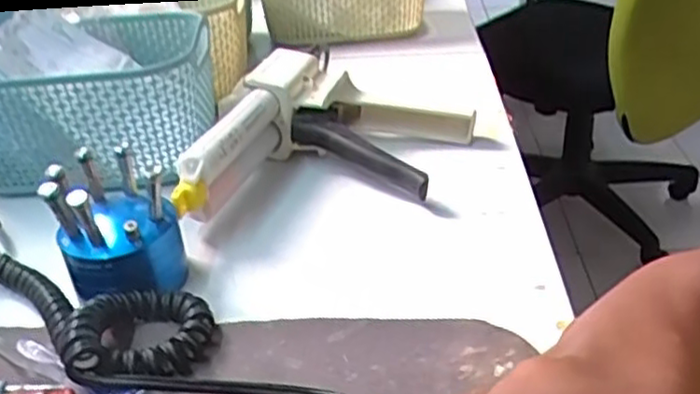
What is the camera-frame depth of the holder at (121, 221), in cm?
35.7
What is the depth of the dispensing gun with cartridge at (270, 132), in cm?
43.4
